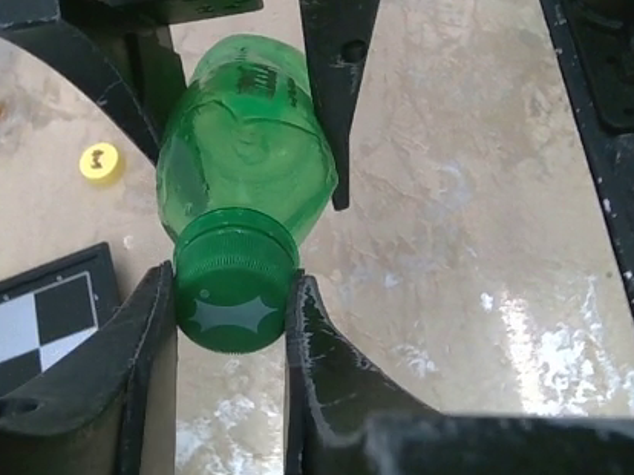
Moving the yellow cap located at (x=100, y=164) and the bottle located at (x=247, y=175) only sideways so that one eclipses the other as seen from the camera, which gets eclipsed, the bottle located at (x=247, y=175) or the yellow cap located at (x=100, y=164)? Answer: The yellow cap.
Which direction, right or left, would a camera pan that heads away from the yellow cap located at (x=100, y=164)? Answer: Right.
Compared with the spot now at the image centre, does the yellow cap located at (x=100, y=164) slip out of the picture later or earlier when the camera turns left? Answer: Later.
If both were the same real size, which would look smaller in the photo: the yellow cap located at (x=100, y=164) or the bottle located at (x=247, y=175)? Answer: The yellow cap.
